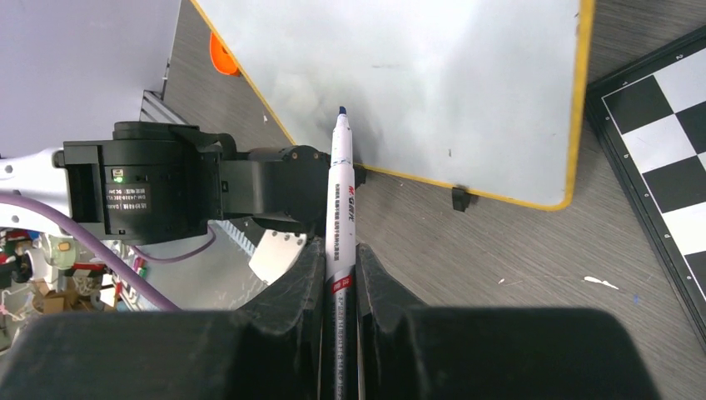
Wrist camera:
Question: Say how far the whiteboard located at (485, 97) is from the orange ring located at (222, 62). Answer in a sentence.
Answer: I get 482 mm.

